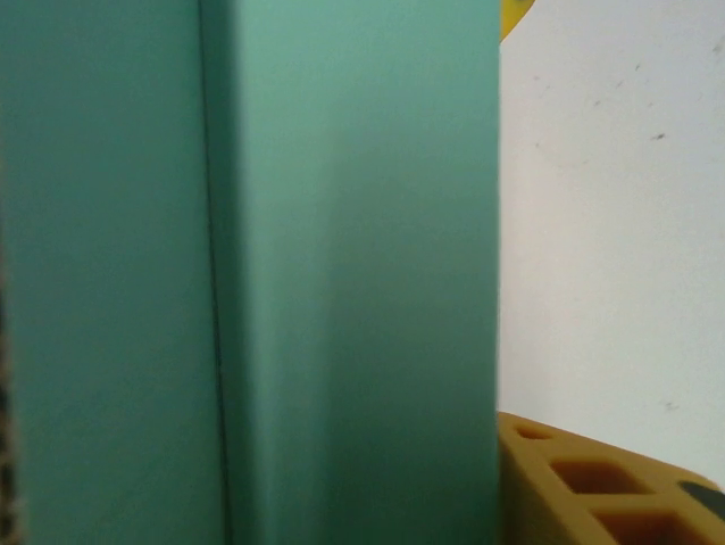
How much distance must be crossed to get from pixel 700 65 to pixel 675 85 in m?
0.011

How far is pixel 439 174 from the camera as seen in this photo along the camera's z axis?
2.48 inches

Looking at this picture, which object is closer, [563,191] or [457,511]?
[457,511]

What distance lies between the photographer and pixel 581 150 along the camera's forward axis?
23.0 centimetres

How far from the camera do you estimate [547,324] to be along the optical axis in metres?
0.226

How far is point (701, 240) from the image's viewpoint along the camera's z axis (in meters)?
0.186

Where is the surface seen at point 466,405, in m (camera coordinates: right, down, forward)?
(0.015, 0.019, 0.065)

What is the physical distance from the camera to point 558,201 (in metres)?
0.234

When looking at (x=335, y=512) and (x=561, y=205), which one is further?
(x=561, y=205)

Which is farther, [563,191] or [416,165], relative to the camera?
[563,191]

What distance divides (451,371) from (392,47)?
46mm

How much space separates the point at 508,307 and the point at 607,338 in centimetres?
5.2

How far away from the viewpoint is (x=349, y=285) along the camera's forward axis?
6.2 centimetres

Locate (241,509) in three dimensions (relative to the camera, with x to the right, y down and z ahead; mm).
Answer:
(-18, 35, 65)

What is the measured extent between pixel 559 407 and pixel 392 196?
192mm

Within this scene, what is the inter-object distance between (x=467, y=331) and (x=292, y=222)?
29 millimetres

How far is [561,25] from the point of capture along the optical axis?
252 mm

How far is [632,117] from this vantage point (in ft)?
0.708

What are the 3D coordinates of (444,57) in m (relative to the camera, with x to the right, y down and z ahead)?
(0.012, -0.030, 0.062)

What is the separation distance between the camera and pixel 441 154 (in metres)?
0.063
